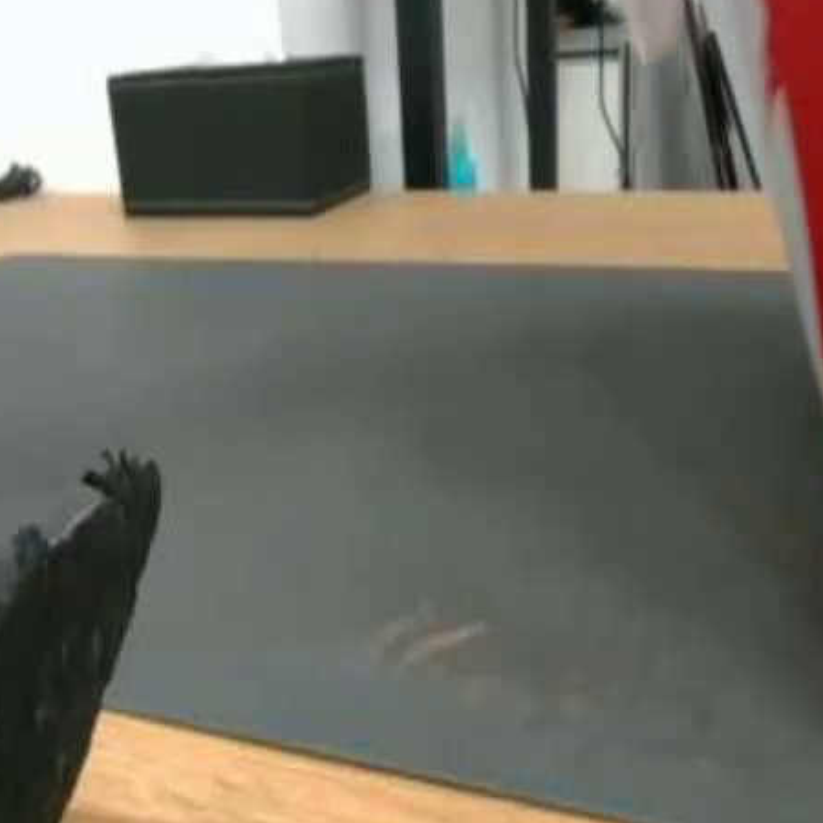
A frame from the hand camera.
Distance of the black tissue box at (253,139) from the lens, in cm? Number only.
76.9
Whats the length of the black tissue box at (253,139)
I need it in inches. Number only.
8.9
